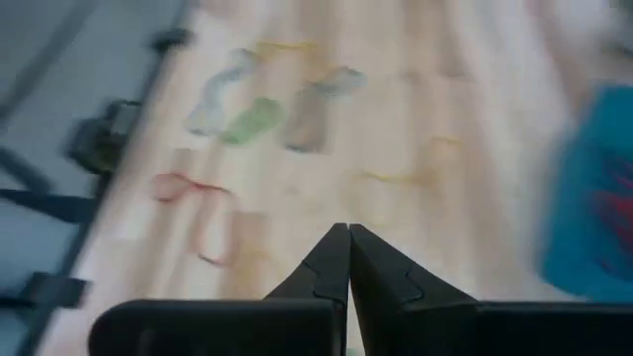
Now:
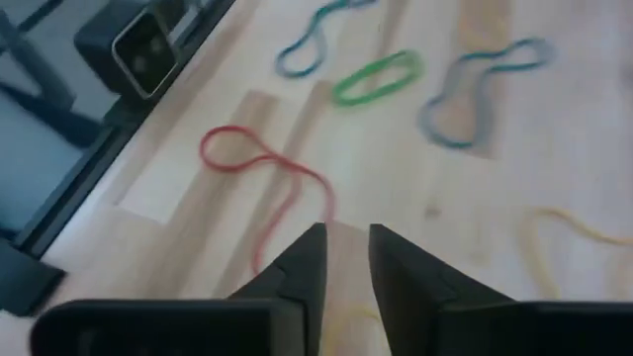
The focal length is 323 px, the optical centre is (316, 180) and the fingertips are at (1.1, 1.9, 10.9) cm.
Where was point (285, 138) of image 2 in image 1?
[201, 173]
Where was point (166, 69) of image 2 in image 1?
[119, 149]
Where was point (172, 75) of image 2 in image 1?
[121, 151]
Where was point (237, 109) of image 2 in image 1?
[167, 162]
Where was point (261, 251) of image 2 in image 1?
[199, 241]
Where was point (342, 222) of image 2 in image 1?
[245, 211]
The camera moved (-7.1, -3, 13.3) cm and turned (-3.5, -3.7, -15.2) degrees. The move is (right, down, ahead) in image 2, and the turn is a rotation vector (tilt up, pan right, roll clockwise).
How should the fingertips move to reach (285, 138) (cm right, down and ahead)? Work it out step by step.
Same point in image 1: (201, 173)
Lens distortion: small
Corrected for the turn = (201, 173) rotated by (3.5, 3.7, 15.2) degrees = (231, 127)
Shift in x = 231 - 285 = -54 px
Pixels from centre = 231 - 316 = -85 px
Depth = (focal length * move right - pixels from centre * move ahead) / shift = (323 * (-7.1) - (-85) * 13.3) / (-54) = (-2293.3 - (-1130.5)) / (-54) = -1162.8 / (-54) = 21.5 cm
Right of the camera = (x - centre x) * depth / focal length = (285 - 316) * 21.5 / 323 = -2.1 cm
Down from the camera = (y - centre y) * depth / focal length = (138 - 180) * 21.5 / 323 = -2.8 cm
Offset = (right, down, depth) - fingertips = (-2.1, -2.8, 21.5) - (1.1, 1.9, 10.9) = (-3.2, -4.7, 10.6) cm
If I closed now, would that point be between the fingertips? no
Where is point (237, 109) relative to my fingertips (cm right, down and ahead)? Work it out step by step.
Same point in image 1: (167, 162)
Lens distortion: small
Corrected for the turn = (167, 162) rotated by (3.5, 3.7, 15.2) degrees = (202, 108)
Shift in x = 202 - 237 = -35 px
Pixels from centre = 202 - 316 = -114 px
Depth = (focal length * move right - pixels from centre * move ahead) / shift = (323 * (-7.1) - (-114) * 13.3) / (-35) = (-2293.3 - (-1516.2)) / (-35) = -777.1 / (-35) = 22.2 cm
Right of the camera = (x - centre x) * depth / focal length = (237 - 316) * 22.2 / 323 = -5.4 cm
Down from the camera = (y - centre y) * depth / focal length = (109 - 180) * 22.2 / 323 = -4.9 cm
Offset = (right, down, depth) - fingertips = (-5.4, -4.9, 22.2) - (1.1, 1.9, 10.9) = (-6.5, -6.8, 11.3) cm
If I closed now, would that point be between the fingertips? no
